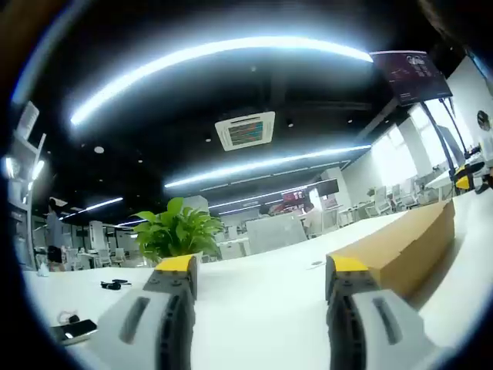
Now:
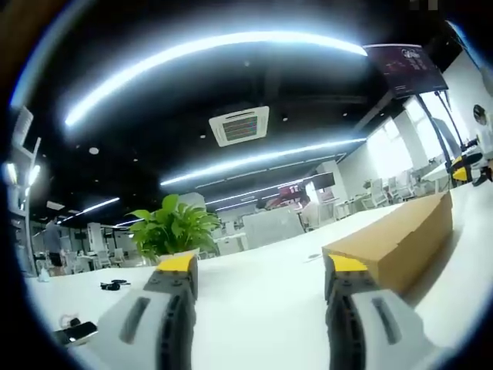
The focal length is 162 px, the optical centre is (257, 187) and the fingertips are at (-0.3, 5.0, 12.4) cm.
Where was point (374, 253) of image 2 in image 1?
[377, 261]
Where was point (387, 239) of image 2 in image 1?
[389, 247]
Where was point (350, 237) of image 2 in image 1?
[353, 244]
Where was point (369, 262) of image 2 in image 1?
[371, 269]
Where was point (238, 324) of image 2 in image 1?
[239, 328]
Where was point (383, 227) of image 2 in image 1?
[386, 235]
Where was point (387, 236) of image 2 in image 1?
[390, 244]
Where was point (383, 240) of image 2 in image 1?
[385, 248]
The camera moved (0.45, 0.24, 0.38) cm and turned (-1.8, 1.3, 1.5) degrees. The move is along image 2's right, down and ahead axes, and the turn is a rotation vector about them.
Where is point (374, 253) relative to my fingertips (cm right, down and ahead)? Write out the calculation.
Match in image 1: (377, 261)
Lens distortion: too large to triangulate
Depth: about 14.7 cm
Right of the camera: about 14.2 cm
Down from the camera: about 8.1 cm
Offset = (right, down, depth) - fingertips = (14.2, 8.1, 14.7) - (-0.3, 5.0, 12.4) = (14.5, 3.1, 2.3) cm
Between the fingers? no
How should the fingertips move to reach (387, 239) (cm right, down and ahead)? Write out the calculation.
Match in image 1: (389, 247)
Lens distortion: too large to triangulate
Depth: about 16.7 cm
Right of the camera: about 18.3 cm
Down from the camera: about 7.4 cm
Offset = (right, down, depth) - fingertips = (18.3, 7.4, 16.7) - (-0.3, 5.0, 12.4) = (18.6, 2.4, 4.3) cm
Between the fingers? no
